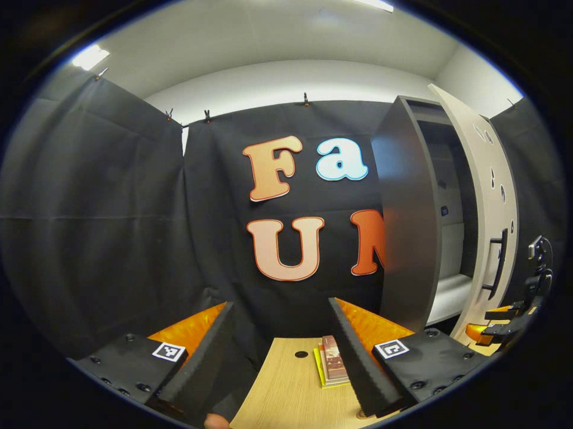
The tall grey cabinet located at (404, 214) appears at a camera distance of 45 cm.
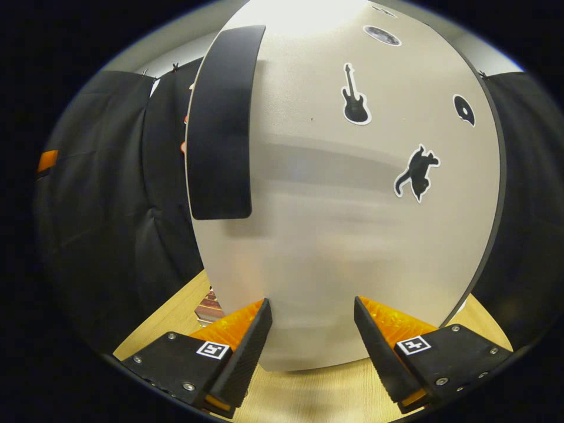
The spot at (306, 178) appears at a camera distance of 12 cm.
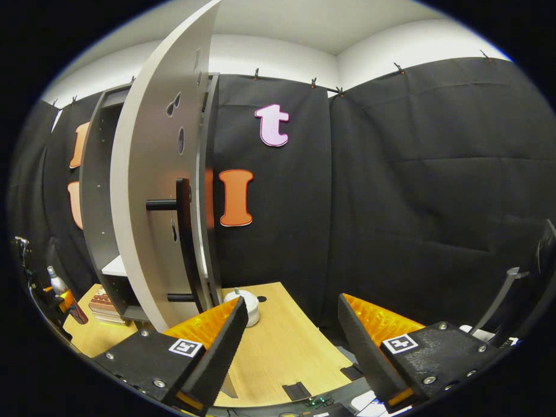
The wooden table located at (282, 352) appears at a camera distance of 17 cm.
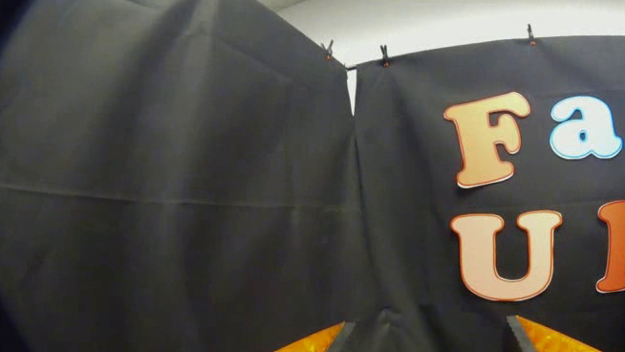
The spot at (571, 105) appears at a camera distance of 67 cm.
